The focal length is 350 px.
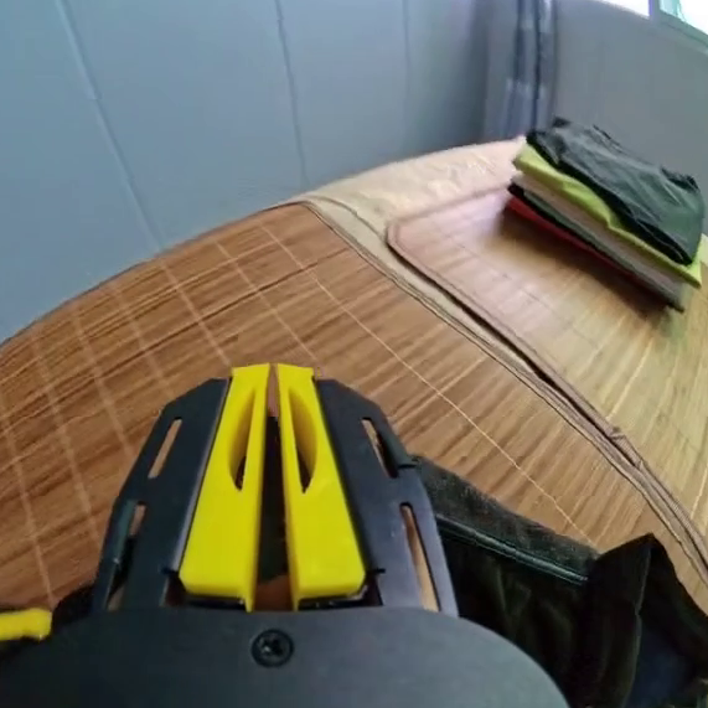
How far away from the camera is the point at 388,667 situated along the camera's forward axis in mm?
39

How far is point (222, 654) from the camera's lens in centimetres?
3.7

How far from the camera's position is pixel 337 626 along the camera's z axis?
0.144 feet

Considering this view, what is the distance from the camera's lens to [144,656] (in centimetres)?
3.2

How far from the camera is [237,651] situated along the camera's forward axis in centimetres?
3.7

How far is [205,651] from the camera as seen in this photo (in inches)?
1.42

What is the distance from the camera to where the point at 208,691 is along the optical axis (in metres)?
0.03
